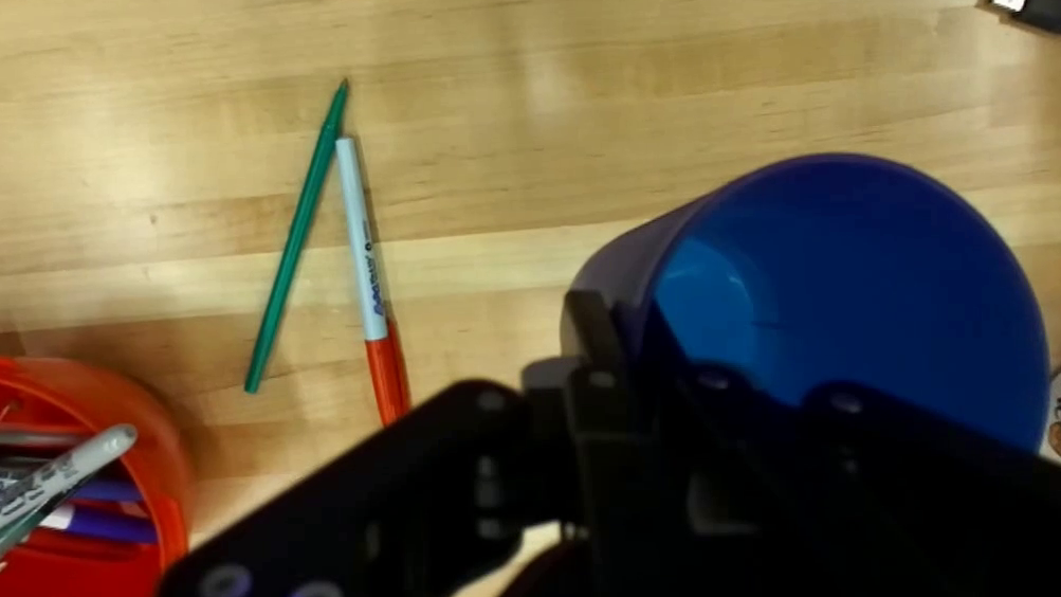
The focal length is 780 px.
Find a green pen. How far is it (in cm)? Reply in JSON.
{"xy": [321, 162], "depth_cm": 34.1}
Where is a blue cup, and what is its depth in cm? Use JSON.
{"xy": [824, 275], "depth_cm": 20.5}
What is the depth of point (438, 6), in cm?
33.7
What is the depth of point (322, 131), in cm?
33.9
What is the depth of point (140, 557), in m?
0.363
